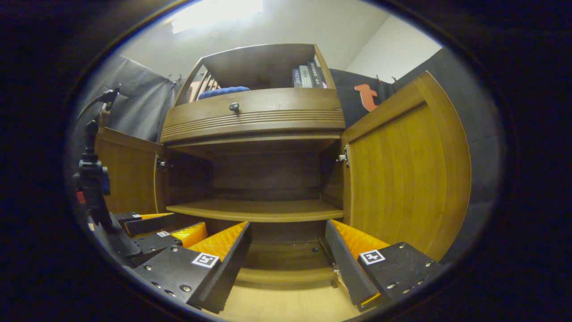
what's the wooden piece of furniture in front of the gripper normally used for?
it's a cabinet, used for storing things on shelves and behind doors.
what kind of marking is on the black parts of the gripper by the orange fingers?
there are small black and white square tags, like printed fiducial markers.
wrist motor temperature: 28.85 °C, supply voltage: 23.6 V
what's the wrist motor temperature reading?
28.85 °C
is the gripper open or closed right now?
it's open
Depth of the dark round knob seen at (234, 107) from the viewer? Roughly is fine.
Maybe 306 millimeters.
